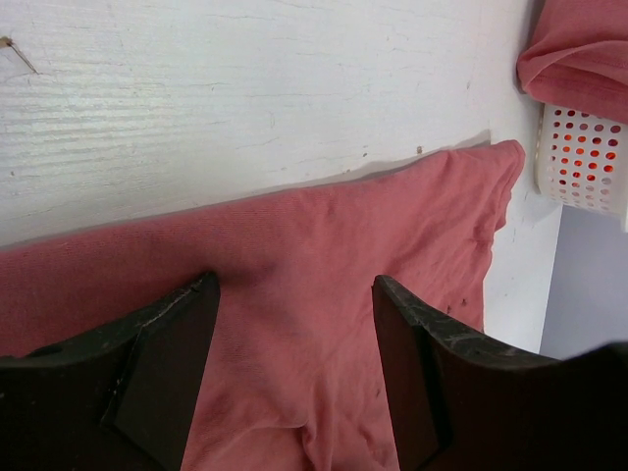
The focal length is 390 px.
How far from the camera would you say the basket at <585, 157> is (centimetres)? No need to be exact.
I'd say 36 centimetres.
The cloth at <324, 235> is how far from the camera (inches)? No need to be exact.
I'd say 7 inches.
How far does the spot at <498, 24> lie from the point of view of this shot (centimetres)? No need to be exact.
It's 28 centimetres away.
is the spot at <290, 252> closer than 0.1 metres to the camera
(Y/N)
N
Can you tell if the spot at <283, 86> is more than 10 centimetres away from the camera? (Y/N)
Y
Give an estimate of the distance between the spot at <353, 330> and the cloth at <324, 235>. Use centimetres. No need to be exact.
I'd say 7 centimetres.
